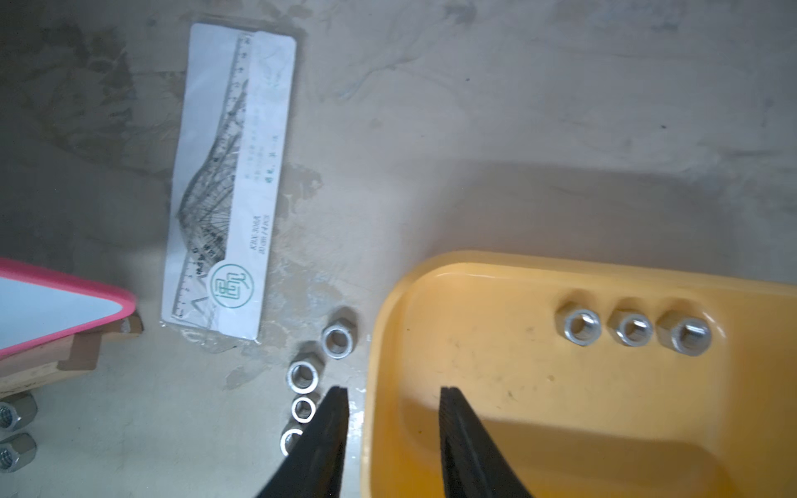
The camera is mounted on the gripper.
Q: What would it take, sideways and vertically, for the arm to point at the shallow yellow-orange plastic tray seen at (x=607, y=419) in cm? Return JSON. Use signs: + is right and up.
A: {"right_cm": 15.1, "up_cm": -10.3}
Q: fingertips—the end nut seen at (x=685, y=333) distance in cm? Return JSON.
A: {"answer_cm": 21.4}
